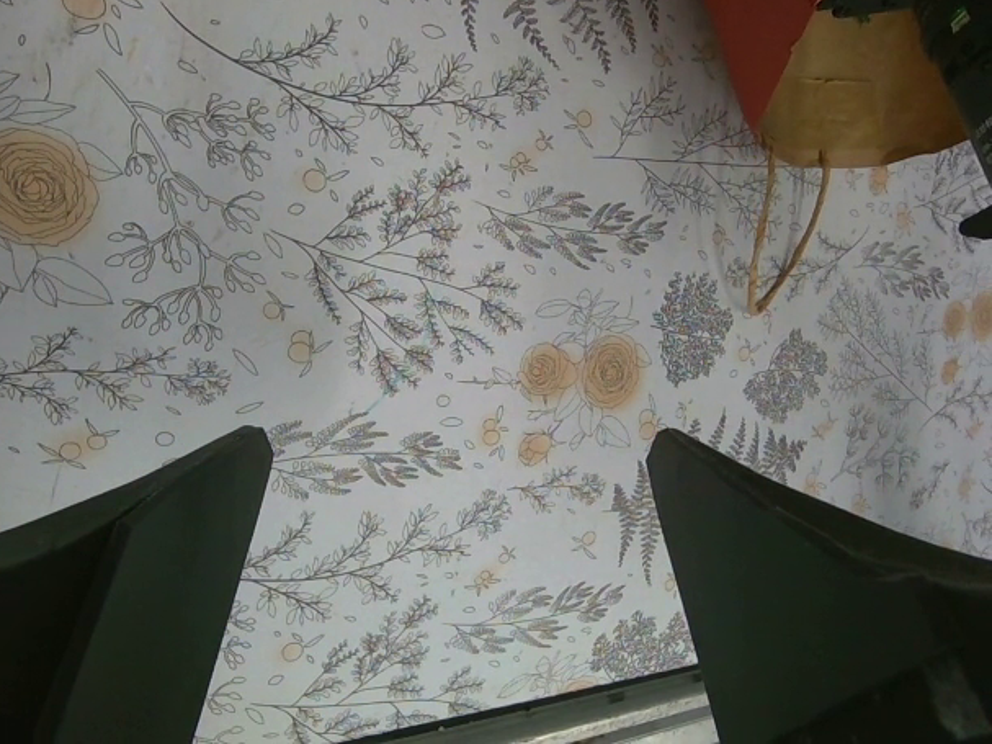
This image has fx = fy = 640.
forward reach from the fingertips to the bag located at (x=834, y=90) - 27.1 centimetres
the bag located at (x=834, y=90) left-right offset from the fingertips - Right: 21.4 centimetres
